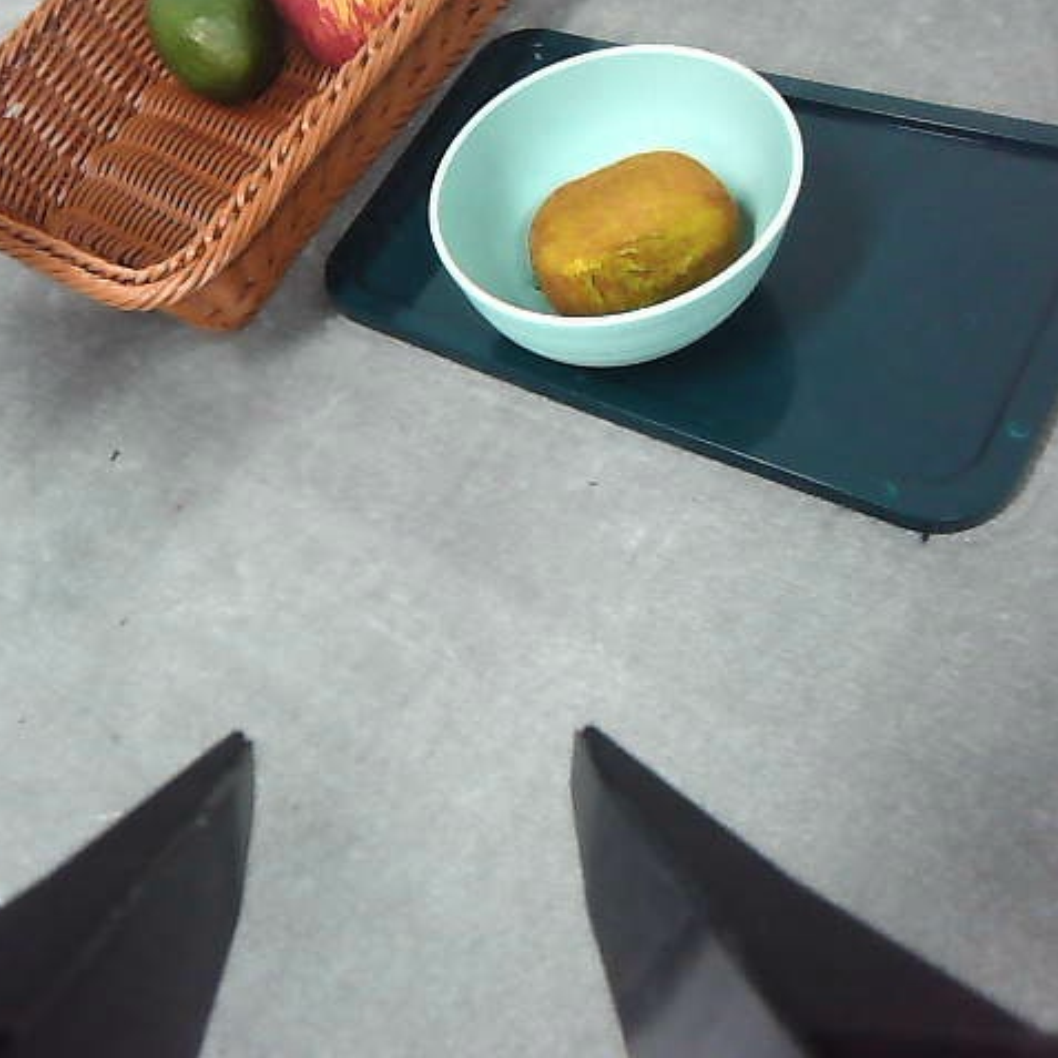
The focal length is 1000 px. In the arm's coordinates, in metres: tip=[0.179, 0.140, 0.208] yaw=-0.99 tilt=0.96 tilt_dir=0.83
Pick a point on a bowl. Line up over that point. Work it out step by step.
Bowl: at (595, 109)
Where the gripper would land: (627, 969)
Gap right in the picture ≈ 0.026 m, after correcting for the viewing angle (in raw pixels, the point is left of the landing spot)
Gap up in the picture ≈ 0.281 m
Picture right, in the arm's axes = (cos(yaw), sin(yaw)) = (cos(-0.99), sin(-0.99)) = (0.549, -0.836)
Picture up, in the arm's axes = (-sin(yaw), cos(yaw)) = (0.836, 0.549)
Move = gap right * picture right + gap up * picture up = 0.026 * (0.549, -0.836) + 0.281 * (0.836, 0.549) = (0.249, 0.133) m
Target = tip + move = (0.179, 0.140) + (0.249, 0.133) = (0.428, 0.273) m
Length of the move = sqrt(0.249^2 + 0.133^2) = 0.282 m
Already lined up (within 0.02 m)? 0.282 >= 0.02, so no
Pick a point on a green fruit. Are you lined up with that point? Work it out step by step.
Green fruit: at (220, 38)
Where the gripper would land: (627, 969)
Gap right in the picture ≈ -0.125 m
Gap up in the picture ≈ 0.364 m
Picture right, in the arm's axes = (cos(yaw), sin(yaw)) = (cos(-0.99), sin(-0.99)) = (0.549, -0.836)
Picture up, in the arm's axes = (-sin(yaw), cos(yaw)) = (0.836, 0.549)
Move = gap right * picture right + gap up * picture up = -0.125 * (0.549, -0.836) + 0.364 * (0.836, 0.549) = (0.236, 0.304) m
Target = tip + move = (0.179, 0.140) + (0.236, 0.304) = (0.415, 0.444) m
Length of the move = sqrt(0.236^2 + 0.304^2) = 0.385 m
Lined up (within 0.02 m)? 0.385 >= 0.02, so no
